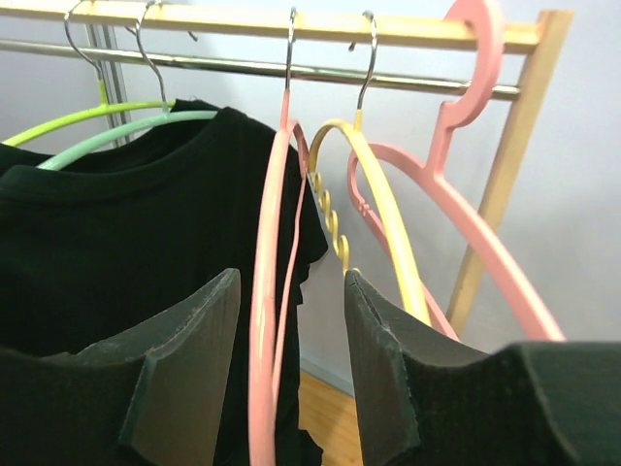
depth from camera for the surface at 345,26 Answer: The surface at 345,26 sits about 236 mm away.
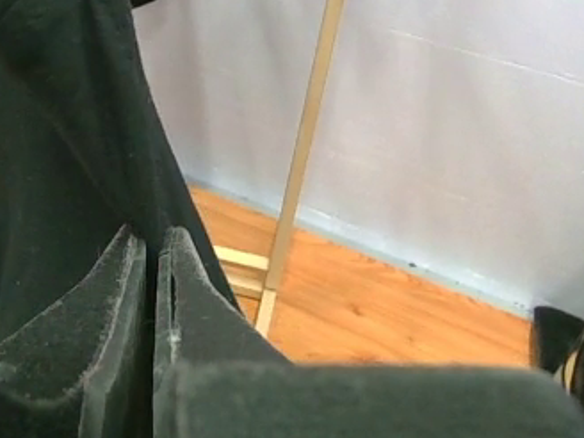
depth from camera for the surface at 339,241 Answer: The surface at 339,241 sits about 789 mm away.
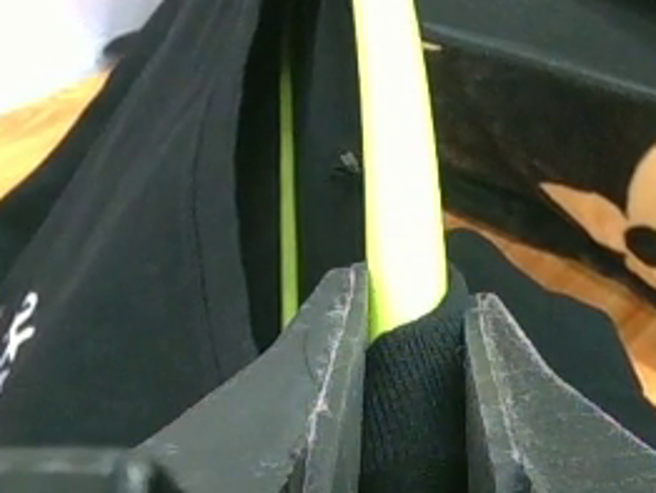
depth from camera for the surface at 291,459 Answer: The surface at 291,459 sits about 80 mm away.
